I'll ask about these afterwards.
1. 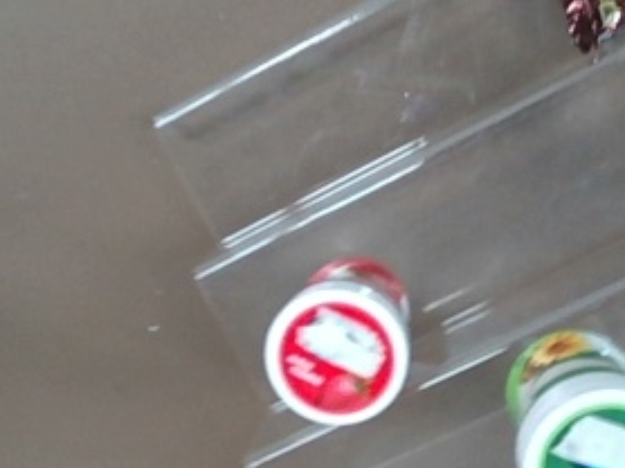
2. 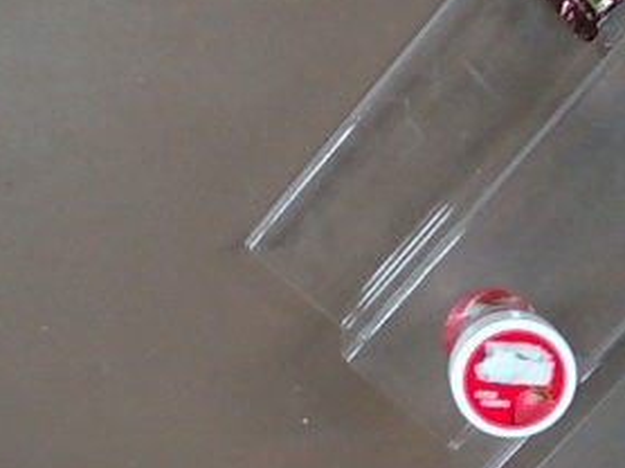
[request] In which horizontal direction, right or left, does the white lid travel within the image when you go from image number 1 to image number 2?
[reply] right
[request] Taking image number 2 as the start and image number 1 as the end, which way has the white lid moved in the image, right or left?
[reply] left
